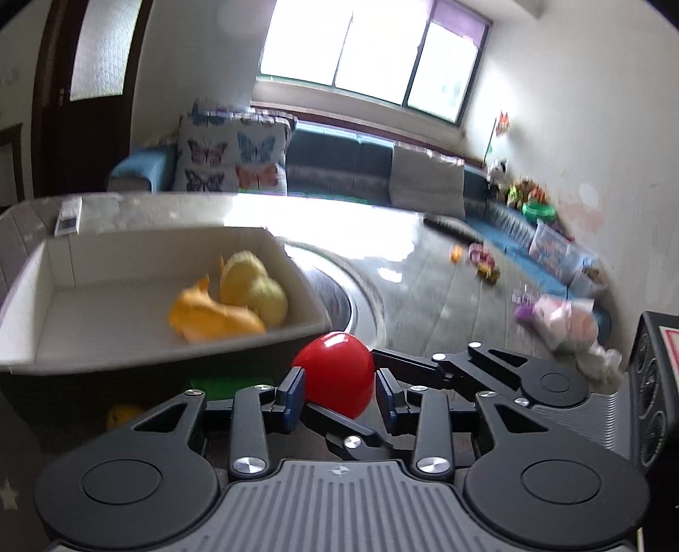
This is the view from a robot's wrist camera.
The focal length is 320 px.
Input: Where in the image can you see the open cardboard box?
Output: (127,357)
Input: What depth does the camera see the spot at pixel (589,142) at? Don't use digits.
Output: fifty-nine inches
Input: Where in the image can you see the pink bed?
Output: no pink bed in this image
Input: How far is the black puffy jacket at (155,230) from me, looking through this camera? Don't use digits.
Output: black puffy jacket not visible
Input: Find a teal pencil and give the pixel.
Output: not found
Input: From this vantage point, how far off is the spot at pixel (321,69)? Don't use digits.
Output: eighty-five inches
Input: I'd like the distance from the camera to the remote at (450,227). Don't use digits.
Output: twenty-nine inches
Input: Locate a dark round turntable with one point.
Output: (340,297)
